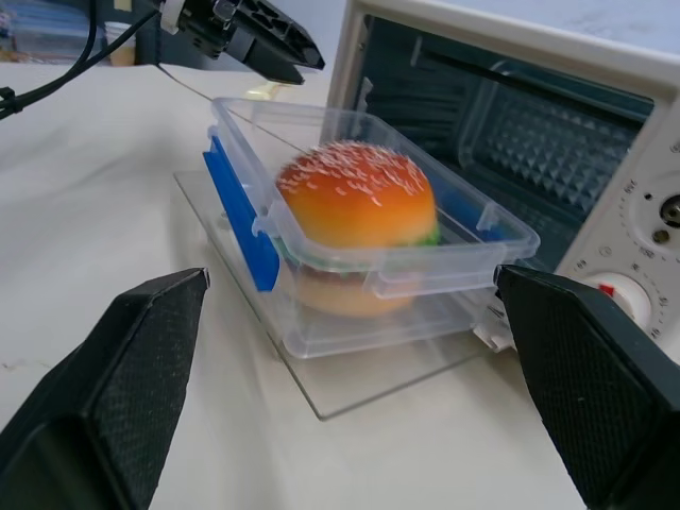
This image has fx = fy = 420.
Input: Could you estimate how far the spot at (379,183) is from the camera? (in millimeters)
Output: 206 mm
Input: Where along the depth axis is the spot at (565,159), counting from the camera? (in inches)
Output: 14.9 in
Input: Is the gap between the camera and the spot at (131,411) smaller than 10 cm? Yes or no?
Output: Yes
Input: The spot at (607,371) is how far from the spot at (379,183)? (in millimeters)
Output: 154 mm
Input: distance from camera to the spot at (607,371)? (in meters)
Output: 0.063 m
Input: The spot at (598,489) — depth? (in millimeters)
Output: 64 mm
